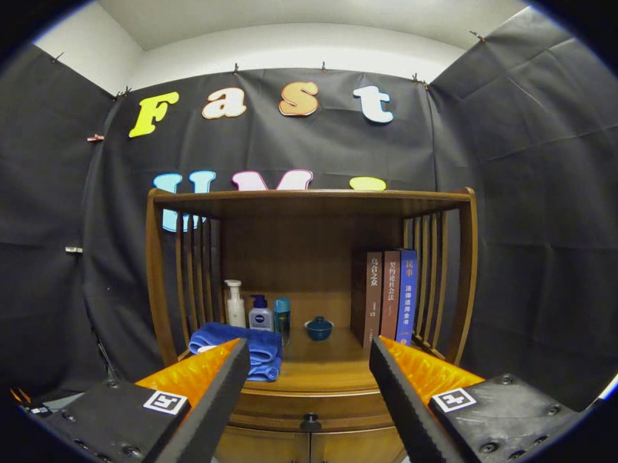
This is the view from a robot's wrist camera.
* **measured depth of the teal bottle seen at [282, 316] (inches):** 21.6
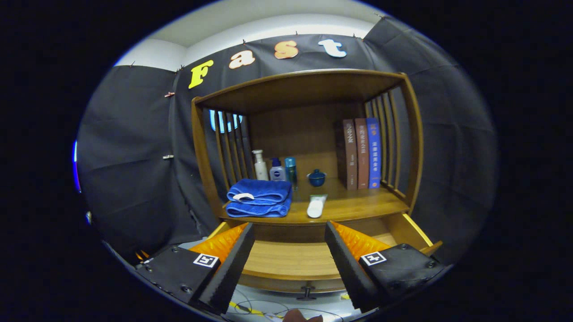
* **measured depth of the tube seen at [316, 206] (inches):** 14.1
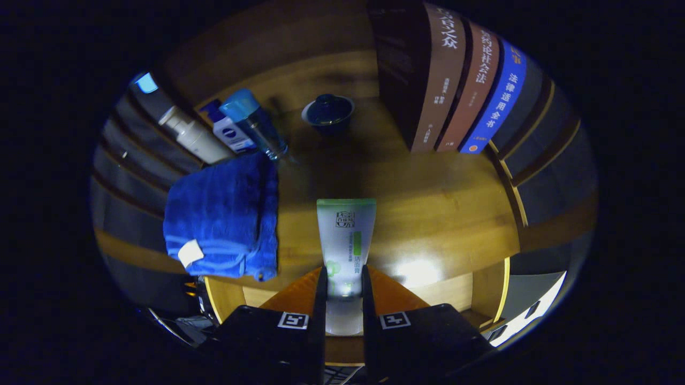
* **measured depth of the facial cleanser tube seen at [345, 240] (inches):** 4.8
